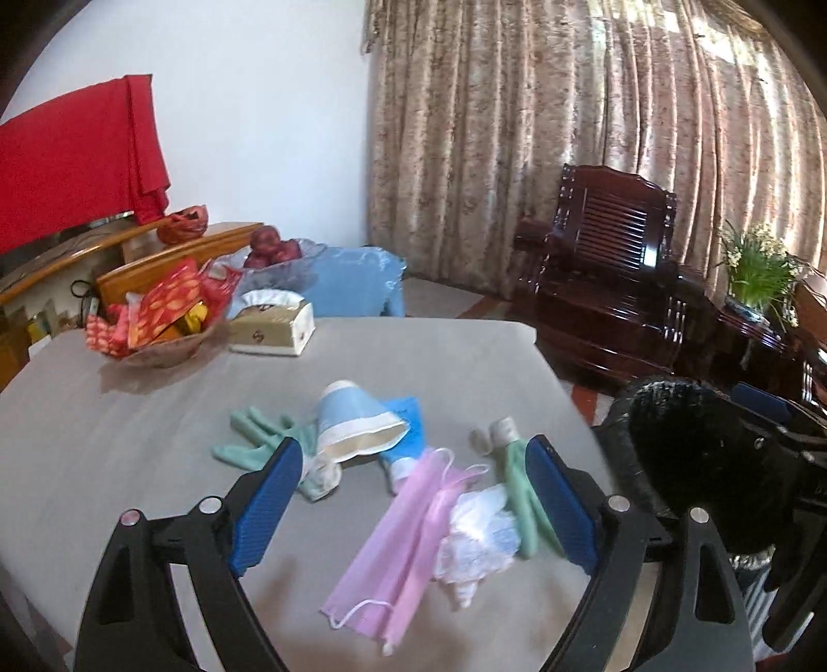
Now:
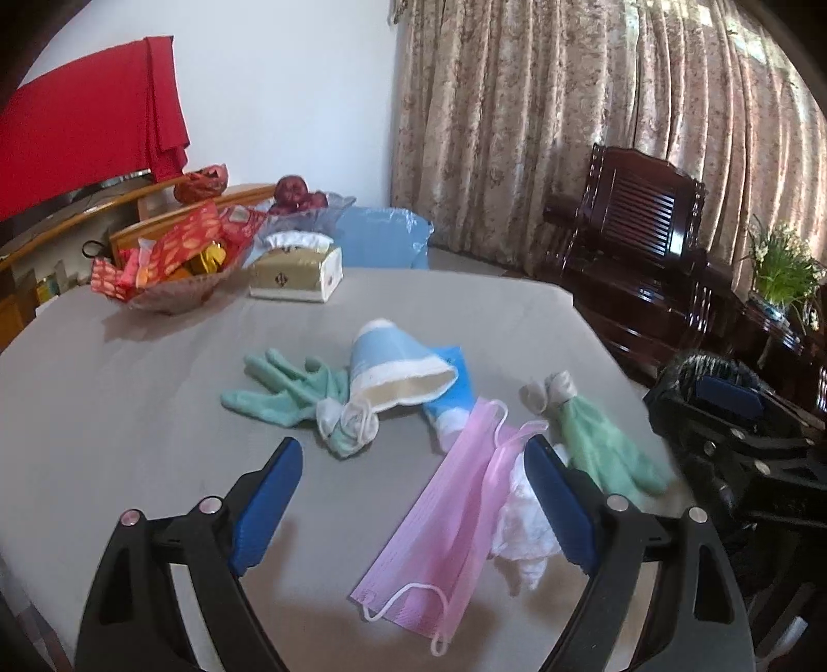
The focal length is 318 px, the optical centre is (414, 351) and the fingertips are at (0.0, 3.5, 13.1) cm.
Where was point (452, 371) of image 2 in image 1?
[404, 425]
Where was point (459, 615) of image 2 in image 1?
[406, 625]
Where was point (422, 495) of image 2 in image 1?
[375, 530]
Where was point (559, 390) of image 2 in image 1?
[501, 435]
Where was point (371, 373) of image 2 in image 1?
[333, 431]
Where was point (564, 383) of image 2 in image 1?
[506, 429]
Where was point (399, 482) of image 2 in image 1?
[359, 519]
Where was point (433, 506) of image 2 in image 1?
[385, 540]
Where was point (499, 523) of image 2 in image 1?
[438, 553]
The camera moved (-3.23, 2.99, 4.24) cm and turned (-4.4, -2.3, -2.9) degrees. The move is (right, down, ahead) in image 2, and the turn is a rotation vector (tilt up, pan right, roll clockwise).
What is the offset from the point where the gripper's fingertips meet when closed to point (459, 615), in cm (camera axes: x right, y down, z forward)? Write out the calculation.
Same point in image 1: (406, 625)
Lens distortion: too large to triangulate
Depth ≈ 12.4 cm
Right of the camera ≈ 2.4 cm
Down from the camera ≈ 14.0 cm
Offset = (right, down, depth) - fingertips = (2.4, 14.0, 12.4) - (0.0, 3.5, 13.1) = (2.4, 10.5, -0.7) cm
Would closing now pinch that exact spot? no
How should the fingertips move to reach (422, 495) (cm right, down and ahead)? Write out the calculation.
Same point in image 1: (375, 530)
Lens distortion: too large to triangulate
Depth ≈ 19.0 cm
Right of the camera ≈ 0.5 cm
Down from the camera ≈ 9.2 cm
Offset = (right, down, depth) - fingertips = (0.5, 9.2, 19.0) - (0.0, 3.5, 13.1) = (0.5, 5.7, 5.9) cm
Would closing now pinch that exact spot? no
